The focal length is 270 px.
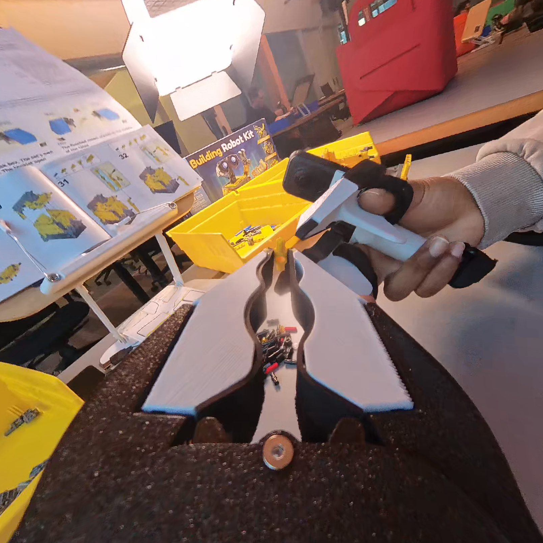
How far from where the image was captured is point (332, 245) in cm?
22.1

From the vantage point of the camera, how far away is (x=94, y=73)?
341.2cm

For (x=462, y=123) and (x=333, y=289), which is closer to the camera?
(x=333, y=289)

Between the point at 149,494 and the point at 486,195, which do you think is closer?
the point at 149,494

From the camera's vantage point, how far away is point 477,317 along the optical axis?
0.226m

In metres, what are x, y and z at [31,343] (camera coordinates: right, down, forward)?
(-1.378, 0.421, 1.630)

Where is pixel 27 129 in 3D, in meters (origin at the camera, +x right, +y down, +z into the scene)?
(-0.335, -0.194, 0.401)

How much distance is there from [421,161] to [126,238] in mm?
614

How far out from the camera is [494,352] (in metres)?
0.197

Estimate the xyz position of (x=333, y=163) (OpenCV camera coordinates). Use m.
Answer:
(0.065, -0.111, 0.280)

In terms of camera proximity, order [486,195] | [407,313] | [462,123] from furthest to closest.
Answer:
[462,123]
[407,313]
[486,195]

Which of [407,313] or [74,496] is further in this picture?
[407,313]

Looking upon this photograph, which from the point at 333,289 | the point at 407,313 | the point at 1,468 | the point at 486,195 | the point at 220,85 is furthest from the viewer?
the point at 220,85

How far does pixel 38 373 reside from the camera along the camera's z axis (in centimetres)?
27.9

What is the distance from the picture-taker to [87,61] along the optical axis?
3212 millimetres

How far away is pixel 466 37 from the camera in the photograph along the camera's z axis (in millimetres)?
2308

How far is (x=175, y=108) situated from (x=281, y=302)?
0.607m

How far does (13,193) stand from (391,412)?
465 millimetres

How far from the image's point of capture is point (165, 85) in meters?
0.680

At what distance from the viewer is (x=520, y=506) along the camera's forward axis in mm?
45

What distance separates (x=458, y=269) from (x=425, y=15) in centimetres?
93.6

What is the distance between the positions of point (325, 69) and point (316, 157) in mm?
5474

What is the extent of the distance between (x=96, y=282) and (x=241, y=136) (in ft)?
14.556
